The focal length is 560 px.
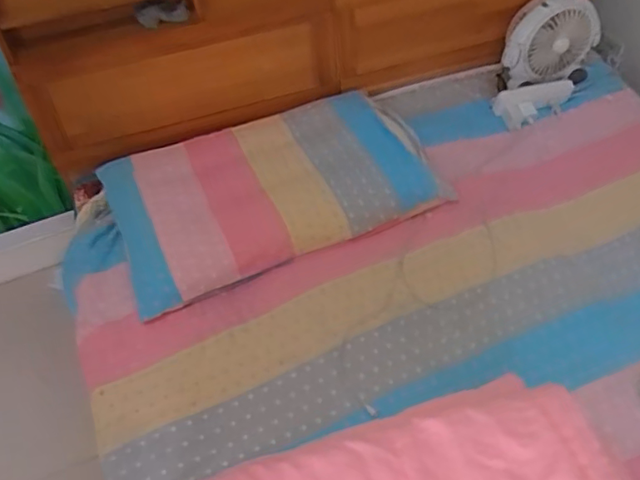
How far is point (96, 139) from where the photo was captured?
1378 mm

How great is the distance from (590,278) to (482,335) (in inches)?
10.07

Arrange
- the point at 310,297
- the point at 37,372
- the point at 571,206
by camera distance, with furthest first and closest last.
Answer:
the point at 37,372
the point at 571,206
the point at 310,297

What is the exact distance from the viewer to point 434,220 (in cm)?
126.1

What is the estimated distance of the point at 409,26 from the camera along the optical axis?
4.628 ft

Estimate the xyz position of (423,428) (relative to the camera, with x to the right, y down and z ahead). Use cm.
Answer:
(11.4, 20.8, 62.2)

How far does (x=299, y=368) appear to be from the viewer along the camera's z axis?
41.71 inches

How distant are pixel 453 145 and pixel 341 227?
38.2cm

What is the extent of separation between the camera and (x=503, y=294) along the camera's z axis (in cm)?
113.8

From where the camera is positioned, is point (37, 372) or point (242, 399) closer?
point (242, 399)

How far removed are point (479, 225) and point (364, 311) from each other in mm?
345

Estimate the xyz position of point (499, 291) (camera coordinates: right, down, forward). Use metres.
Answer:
(0.360, 0.104, 1.145)

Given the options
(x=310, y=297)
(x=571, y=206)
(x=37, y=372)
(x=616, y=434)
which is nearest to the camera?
(x=616, y=434)

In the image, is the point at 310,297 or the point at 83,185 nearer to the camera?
the point at 310,297

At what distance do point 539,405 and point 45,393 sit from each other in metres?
1.496

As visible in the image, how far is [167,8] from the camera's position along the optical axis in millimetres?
1323

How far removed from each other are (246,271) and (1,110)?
888mm

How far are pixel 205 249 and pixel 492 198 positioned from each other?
66.3cm

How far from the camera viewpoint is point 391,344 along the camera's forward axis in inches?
42.14

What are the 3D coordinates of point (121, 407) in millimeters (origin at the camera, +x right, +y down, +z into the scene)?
(-370, 313, 1027)

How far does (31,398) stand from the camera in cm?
163.9

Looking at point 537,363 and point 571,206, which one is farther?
point 571,206

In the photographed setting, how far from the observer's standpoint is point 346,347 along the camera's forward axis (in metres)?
1.079
